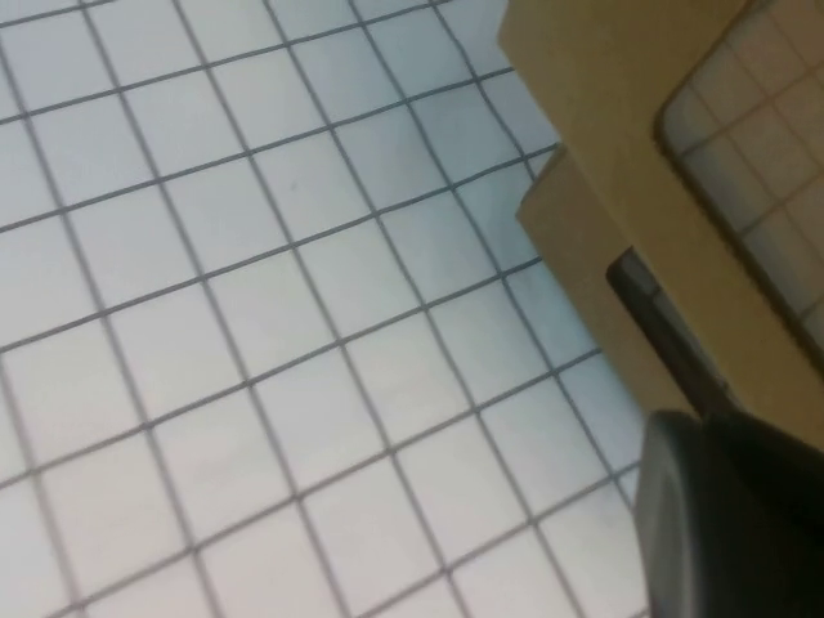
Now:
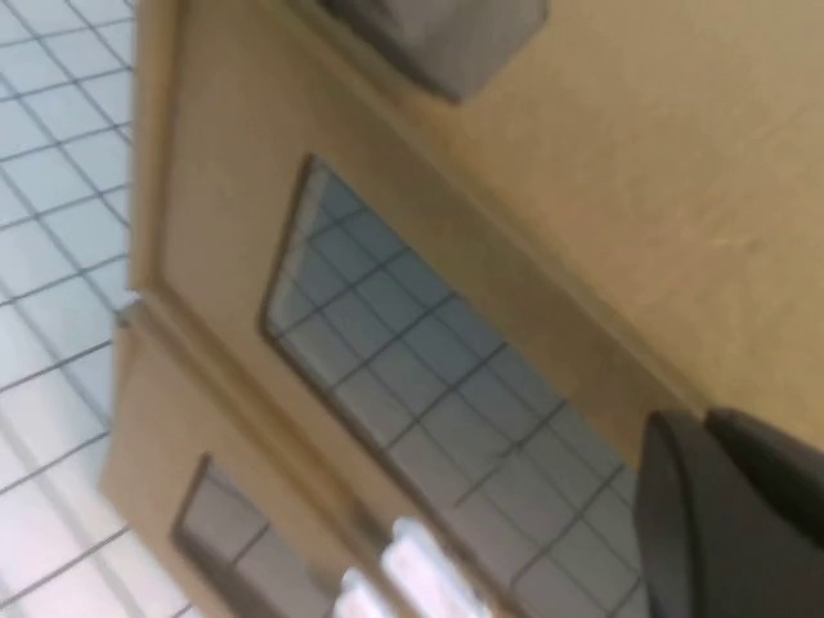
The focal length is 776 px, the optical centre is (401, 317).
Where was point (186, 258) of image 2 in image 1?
out of view
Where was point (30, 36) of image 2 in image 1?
out of view
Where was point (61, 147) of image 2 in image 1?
out of view
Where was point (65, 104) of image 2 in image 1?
out of view
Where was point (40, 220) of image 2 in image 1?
out of view
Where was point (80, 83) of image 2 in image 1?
out of view
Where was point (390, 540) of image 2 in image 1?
out of view
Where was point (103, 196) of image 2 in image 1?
out of view
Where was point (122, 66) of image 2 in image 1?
out of view
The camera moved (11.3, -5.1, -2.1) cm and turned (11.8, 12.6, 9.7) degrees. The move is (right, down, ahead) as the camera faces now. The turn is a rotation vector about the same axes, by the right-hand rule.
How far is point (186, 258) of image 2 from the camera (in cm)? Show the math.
Same point in image 1: out of view, so can't triangulate
Depth ~ 25.2 cm
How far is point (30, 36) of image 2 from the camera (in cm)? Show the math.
Same point in image 1: out of view, so can't triangulate
Depth ~ 57.8 cm
